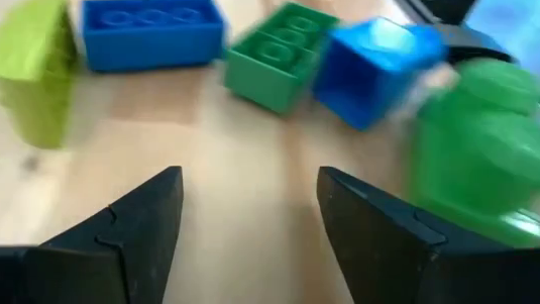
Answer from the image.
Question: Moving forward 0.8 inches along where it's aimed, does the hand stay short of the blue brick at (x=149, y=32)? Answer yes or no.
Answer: Yes.

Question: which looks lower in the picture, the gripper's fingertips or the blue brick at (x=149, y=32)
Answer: The gripper's fingertips.

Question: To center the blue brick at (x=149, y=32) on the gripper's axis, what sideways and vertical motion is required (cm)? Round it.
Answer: left: 4, up: 4

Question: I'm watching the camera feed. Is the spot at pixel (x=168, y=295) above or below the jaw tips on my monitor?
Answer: Below.

